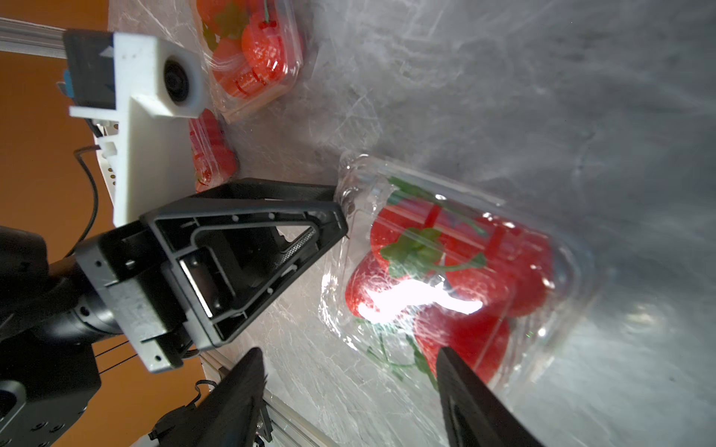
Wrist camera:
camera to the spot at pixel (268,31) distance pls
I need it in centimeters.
14.9 cm
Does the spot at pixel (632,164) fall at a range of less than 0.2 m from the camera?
yep
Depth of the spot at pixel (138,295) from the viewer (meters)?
0.113 m
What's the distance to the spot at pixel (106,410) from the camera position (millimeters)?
570 mm
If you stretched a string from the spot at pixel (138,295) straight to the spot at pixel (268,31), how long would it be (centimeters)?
14.8 cm
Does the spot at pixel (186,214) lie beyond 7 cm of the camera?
yep
